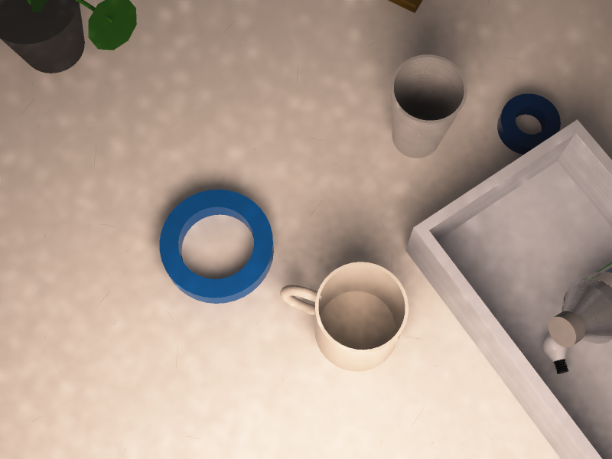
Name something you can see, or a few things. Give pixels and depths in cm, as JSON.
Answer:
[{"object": "mug", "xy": [355, 314], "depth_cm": 89.6}, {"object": "cup", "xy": [424, 99], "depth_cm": 93.5}]

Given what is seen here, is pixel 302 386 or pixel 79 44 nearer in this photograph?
pixel 302 386

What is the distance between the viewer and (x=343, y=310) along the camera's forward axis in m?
0.898

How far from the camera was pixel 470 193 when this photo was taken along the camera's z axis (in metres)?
0.861

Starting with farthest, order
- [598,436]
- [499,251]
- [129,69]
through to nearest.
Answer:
[129,69] → [499,251] → [598,436]

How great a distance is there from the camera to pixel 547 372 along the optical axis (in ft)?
2.882

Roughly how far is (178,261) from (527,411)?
0.370m

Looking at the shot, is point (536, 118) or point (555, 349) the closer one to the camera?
point (555, 349)

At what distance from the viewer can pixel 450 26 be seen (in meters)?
1.003

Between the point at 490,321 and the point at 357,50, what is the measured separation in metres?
0.350

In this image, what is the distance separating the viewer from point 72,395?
0.877 m

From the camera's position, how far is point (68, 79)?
985 millimetres

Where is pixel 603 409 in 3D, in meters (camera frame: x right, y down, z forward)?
(0.288, 0.174, 0.867)

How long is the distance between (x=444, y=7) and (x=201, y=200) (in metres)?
0.357

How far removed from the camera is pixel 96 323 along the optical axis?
0.899m

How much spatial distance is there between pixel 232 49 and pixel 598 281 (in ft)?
1.518

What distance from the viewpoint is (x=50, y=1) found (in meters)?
0.915

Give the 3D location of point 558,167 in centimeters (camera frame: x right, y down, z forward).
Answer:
(26.7, -6.5, 94.6)
